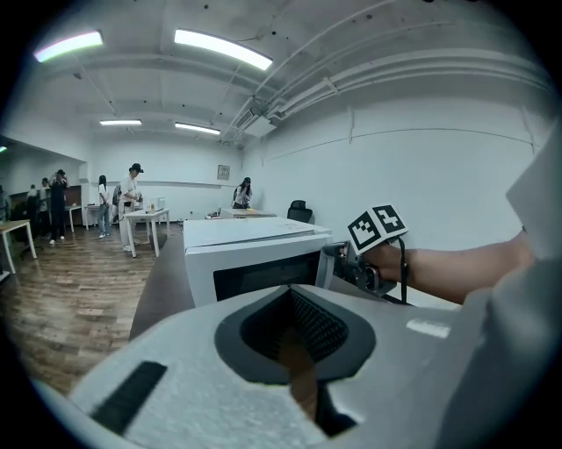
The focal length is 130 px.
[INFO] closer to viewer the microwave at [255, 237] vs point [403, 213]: The microwave at [255, 237]
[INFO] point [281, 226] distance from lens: 0.45 metres
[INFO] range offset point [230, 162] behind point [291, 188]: 1.94 metres
